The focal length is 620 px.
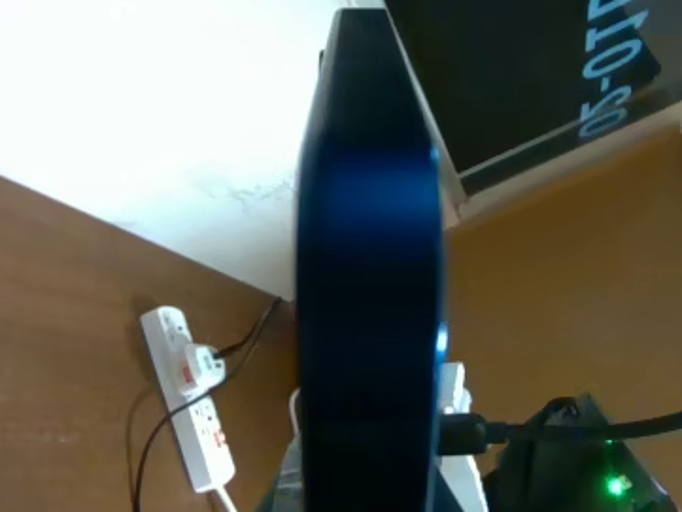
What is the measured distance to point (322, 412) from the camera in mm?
54

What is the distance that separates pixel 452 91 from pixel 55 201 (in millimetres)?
485

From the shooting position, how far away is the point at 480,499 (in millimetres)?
233

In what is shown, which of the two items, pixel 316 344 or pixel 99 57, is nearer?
pixel 316 344

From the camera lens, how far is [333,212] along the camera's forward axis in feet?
0.17

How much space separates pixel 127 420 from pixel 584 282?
2.409 feet

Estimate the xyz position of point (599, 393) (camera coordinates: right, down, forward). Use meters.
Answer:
(0.406, 0.216, 0.950)

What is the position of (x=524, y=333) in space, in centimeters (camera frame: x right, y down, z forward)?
(30.7, 12.9, 101.9)

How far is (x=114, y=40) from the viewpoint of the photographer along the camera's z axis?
0.49 m

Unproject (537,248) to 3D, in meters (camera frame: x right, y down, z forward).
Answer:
(0.339, -0.013, 1.046)

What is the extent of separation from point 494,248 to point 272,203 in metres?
0.45

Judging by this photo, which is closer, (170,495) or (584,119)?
(170,495)

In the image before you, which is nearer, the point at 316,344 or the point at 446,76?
the point at 316,344

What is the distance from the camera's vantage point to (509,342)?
1.02 metres

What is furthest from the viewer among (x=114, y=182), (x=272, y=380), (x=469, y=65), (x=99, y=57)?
(x=272, y=380)

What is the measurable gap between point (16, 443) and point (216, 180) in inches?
13.72

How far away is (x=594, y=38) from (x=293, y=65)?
0.42 meters

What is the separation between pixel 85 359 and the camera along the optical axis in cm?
59.2

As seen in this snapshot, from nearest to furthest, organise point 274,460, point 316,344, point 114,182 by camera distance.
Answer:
point 316,344
point 114,182
point 274,460

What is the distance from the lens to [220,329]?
2.880 feet

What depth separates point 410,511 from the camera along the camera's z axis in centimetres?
5.7

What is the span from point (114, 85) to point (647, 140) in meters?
0.87

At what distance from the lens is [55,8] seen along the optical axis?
1.456 ft
